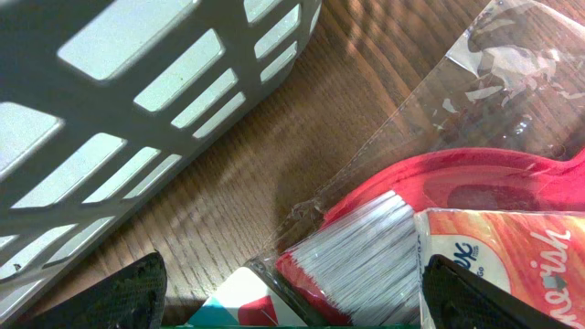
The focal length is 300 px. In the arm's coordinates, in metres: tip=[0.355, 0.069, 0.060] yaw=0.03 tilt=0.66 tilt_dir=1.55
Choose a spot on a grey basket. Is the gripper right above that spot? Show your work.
Grey basket: at (132, 76)
Spot straight below the gripper: (287, 252)
Gap right in the image ≈ -0.038 m
Gap up in the image ≈ 0.045 m
Image right, in the arm's axes = (cos(yaw), sin(yaw)) = (cos(0.03), sin(0.03)) = (1.000, 0.030)
Image up, in the arm's axes = (-sin(yaw), cos(yaw)) = (-0.030, 1.000)
Move = gap right × image right + gap up × image up = -0.038 × (1.000, 0.030) + 0.045 × (-0.030, 1.000) = (-0.039, 0.044) m
New position = tip + move = (0.355, 0.069) + (-0.039, 0.044) = (0.316, 0.113) m
Length of the move = √((-0.039)² + 0.044²) = 0.059 m
Lined up (within 0.02 m)? 0.059 ≥ 0.02, so no
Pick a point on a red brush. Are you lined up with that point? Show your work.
Red brush: at (463, 178)
Spot straight below the gripper: (287, 252)
Gap right in the image ≈ 0.091 m
Gap up in the image ≈ 0.039 m
Image right, in the arm's axes = (cos(yaw), sin(yaw)) = (cos(0.03), sin(0.03)) = (1.000, 0.030)
Image up, in the arm's axes = (-sin(yaw), cos(yaw)) = (-0.030, 1.000)
Move = gap right × image right + gap up × image up = 0.091 × (1.000, 0.030) + 0.039 × (-0.030, 1.000) = (0.090, 0.042) m
New position = tip + move = (0.355, 0.069) + (0.090, 0.042) = (0.445, 0.111) m
Length of the move = √(0.090² + 0.042²) = 0.099 m
Lined up (within 0.02 m)? 0.099 ≥ 0.02, so no
